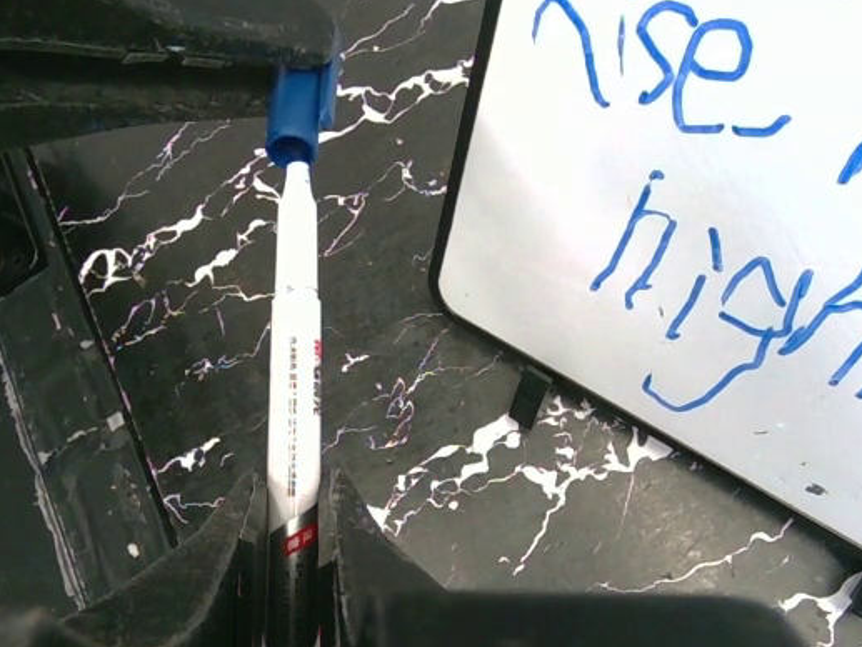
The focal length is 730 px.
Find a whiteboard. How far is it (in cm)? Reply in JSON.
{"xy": [741, 227], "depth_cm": 23.7}
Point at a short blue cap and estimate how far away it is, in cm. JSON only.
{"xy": [304, 87], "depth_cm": 14.9}
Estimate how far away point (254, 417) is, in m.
0.396
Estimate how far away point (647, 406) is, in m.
0.307
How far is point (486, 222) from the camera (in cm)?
30.3
